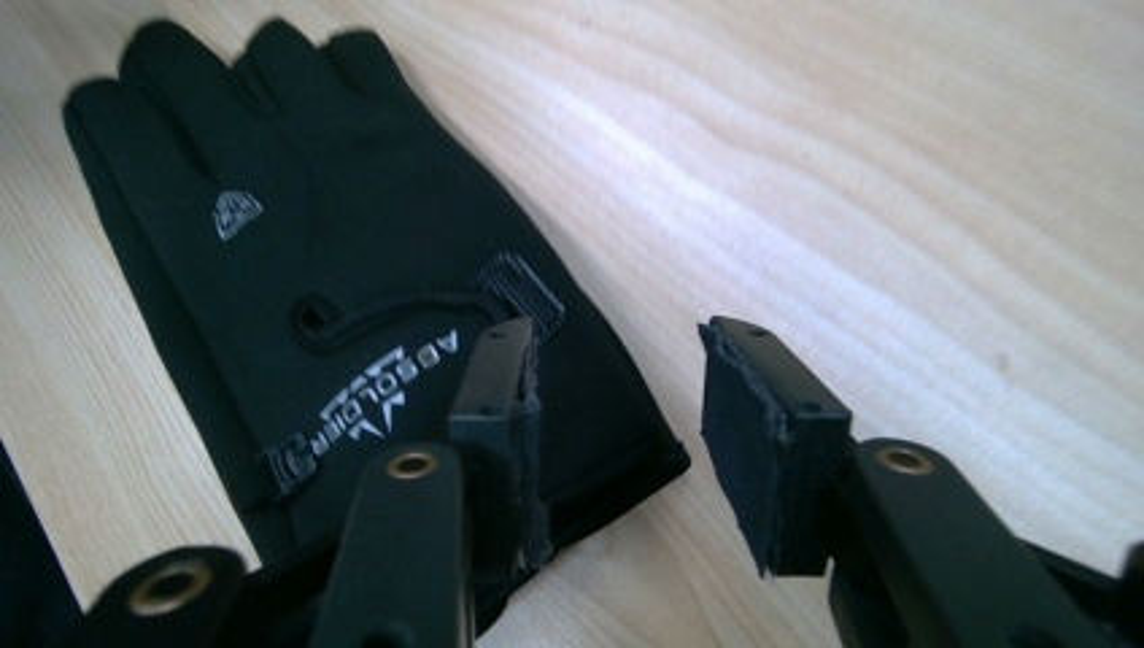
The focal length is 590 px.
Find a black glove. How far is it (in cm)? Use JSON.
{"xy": [327, 247], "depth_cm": 16.8}
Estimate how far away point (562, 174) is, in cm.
18.6
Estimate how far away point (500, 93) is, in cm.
20.2
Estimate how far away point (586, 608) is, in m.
0.14
